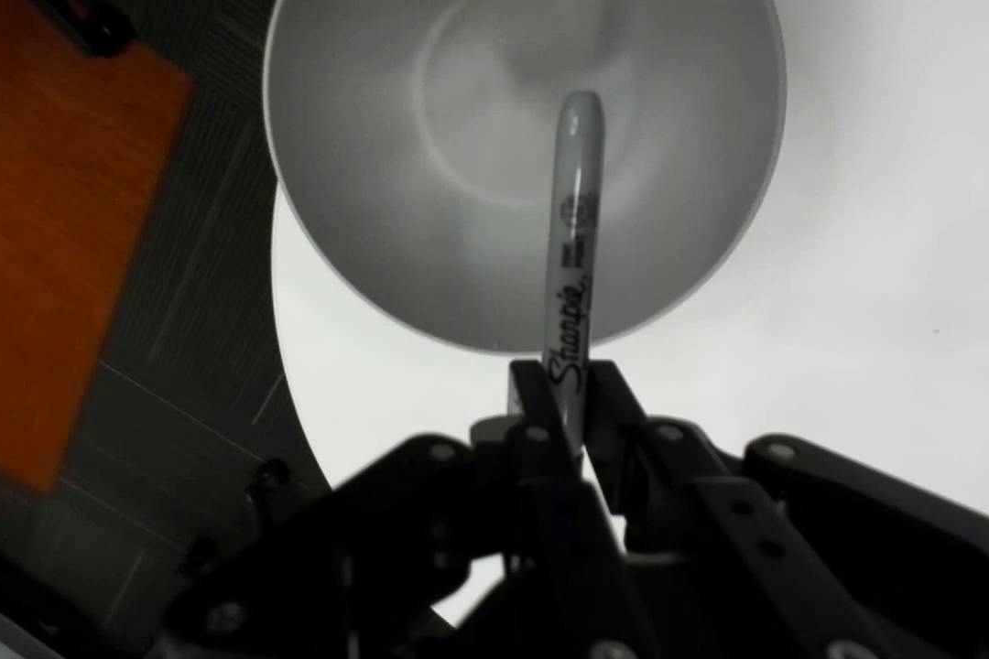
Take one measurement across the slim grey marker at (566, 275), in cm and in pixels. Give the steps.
True size ≈ 1.1 cm
Endpoints: (546, 274), (592, 277)
Size in pixels = √((592 - 546)² + (277 - 274)²) = 46 px
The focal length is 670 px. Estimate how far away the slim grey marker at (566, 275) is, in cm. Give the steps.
Depth = focal length · true size / size in pixels = 670 · 1.1 / 46 = 16.0 cm
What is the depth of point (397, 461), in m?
0.12
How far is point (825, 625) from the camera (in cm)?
7.3
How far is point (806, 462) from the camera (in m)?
0.12
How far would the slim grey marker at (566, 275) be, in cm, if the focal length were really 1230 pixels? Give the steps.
Depth = focal length · true size / size in pixels = 1230 · 1.1 / 46 = 29.4 cm
